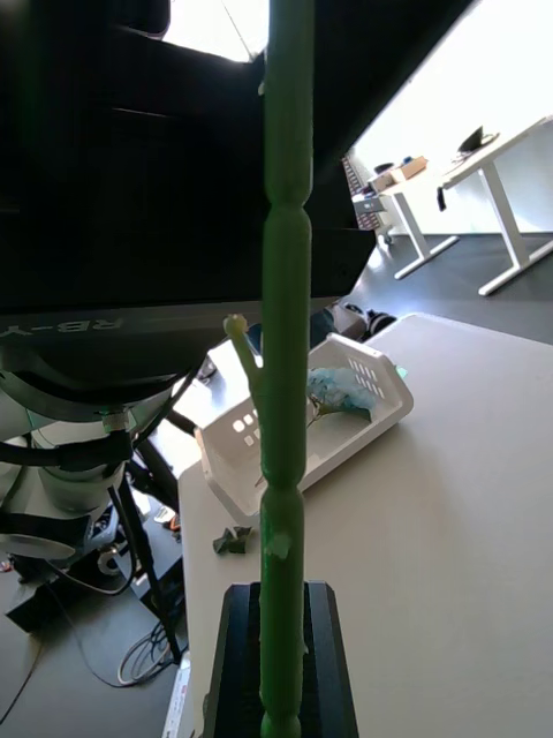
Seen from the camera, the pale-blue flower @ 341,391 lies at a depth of 0.87m.
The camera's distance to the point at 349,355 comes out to 0.90m.
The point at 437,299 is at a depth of 2.96m.
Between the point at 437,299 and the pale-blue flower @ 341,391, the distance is 2.35m.
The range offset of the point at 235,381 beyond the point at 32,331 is 3.91m.
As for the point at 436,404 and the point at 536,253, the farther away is the point at 536,253.
